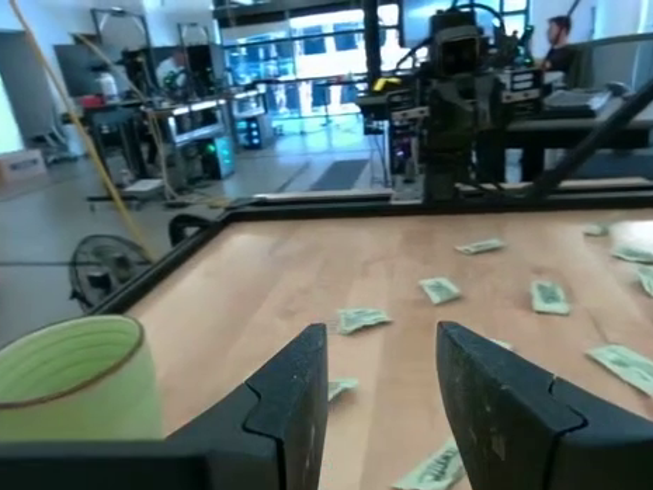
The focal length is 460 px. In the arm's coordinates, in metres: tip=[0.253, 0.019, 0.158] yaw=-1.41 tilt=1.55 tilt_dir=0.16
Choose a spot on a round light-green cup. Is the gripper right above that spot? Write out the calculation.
Round light-green cup: pixel (62, 402)
Going straight down, the gripper lands: below the picture
Offset right in the picture ~ -0.151 m
Offset up in the picture ~ 0.082 m
Picture right, in the arm's axes = (cos(yaw), sin(yaw)) = (cos(-1.41), sin(-1.41)) = (0.160, -0.987)
Picture up, in the arm's axes = (-sin(yaw), cos(yaw)) = (0.987, 0.160)
Move = offset right * picture right + offset up * picture up = -0.151 * (0.160, -0.987) + 0.082 * (0.987, 0.160) = (0.057, 0.162) m
New position = tip + move = (0.253, 0.019) + (0.057, 0.162) = (0.310, 0.181) m
Length of the move = sqrt(0.057**2 + 0.162**2) = 0.172 m
Lined up (within 0.02 m)? 0.172 >= 0.02, so no
